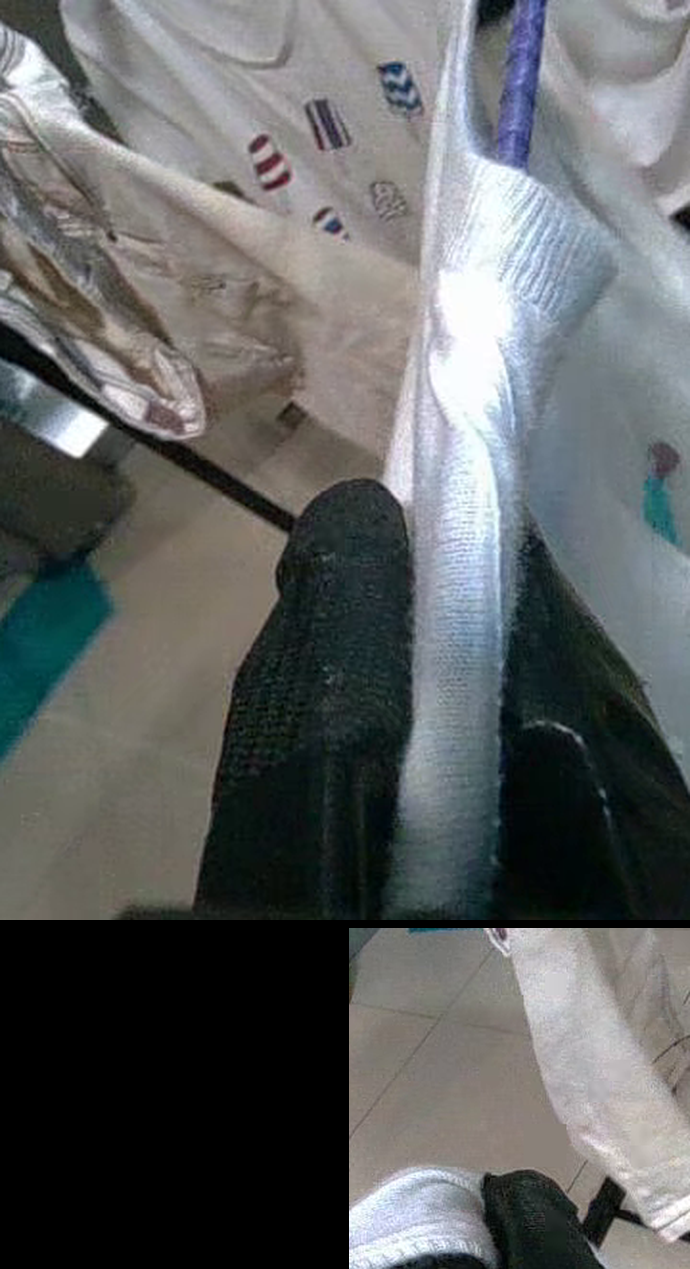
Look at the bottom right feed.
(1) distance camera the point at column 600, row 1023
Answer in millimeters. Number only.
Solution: 296
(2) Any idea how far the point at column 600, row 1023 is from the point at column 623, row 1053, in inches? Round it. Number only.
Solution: 1
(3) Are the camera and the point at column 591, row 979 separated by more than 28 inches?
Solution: no
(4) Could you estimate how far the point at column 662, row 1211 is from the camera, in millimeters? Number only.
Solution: 367
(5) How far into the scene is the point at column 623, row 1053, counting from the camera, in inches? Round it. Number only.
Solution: 12
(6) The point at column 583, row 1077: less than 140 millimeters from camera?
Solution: no
